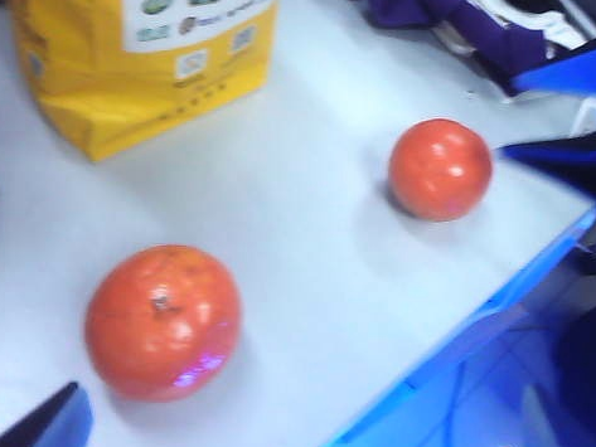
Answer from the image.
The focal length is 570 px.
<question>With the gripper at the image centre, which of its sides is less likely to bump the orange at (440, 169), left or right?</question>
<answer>left</answer>
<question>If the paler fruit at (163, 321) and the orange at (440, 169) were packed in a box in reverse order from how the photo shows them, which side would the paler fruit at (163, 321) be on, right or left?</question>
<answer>right</answer>
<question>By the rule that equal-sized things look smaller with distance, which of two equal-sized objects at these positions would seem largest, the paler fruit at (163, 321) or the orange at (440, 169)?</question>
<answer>the paler fruit</answer>
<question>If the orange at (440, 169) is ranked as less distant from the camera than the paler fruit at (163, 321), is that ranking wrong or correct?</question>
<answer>wrong</answer>
